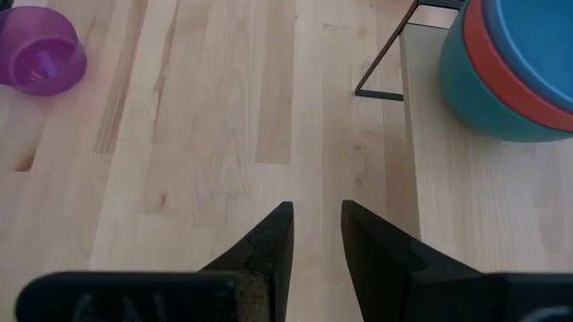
Input: To center the red bowl at column 501, row 73 on the gripper's axis, what sideways and vertical motion is required in centimeters? Use a full sentence.
Output: To aim the arm at the red bowl at column 501, row 73, jog it 13.5 cm right and 4.5 cm up.
Input: Sideways and up-down adjustment to point the claw at the teal bowl at column 466, row 85 in centimeters? Use a full sentence.
Output: To point right at the teal bowl at column 466, row 85, I need to shift 13.1 cm right and 3.4 cm up.
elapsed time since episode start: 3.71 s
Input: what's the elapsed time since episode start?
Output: The elapsed time since episode start is 3.71 s.
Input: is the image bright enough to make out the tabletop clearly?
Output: Yes, the scene is well lit and the wood grain on the tabletop is easy to see.
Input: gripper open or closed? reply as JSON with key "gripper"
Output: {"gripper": "open"}
Input: gripper pushed 6 cm where it points... still short of the red bowl at column 501, row 73? Answer yes or no.
Output: yes
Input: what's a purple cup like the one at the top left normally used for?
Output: It's normally used for holding drinks or small items.
